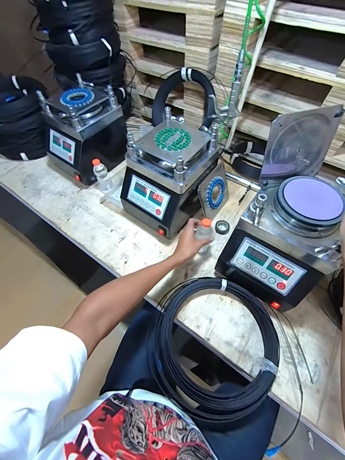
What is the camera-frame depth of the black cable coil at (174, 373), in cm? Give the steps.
Edges: (216, 277), (216, 425)
Physical size across the line of sight ≈ 40.3 cm
Size in pixels = 425 − 277 = 148 px
Focal length ≈ 200 px
Depth = focal length × physical size ÷ size in pixels = 200 × 40.3 ÷ 148 = 54.5 cm
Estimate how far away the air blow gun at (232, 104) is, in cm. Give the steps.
Edges: (241, 48), (233, 119)
Physical size across the line of sight ≈ 20.5 cm
Size in pixels = √((241 − 233)² + (119 − 48)²) = 71 px
Depth = focal length × physical size ÷ size in pixels = 200 × 20.5 ÷ 71 = 57.7 cm
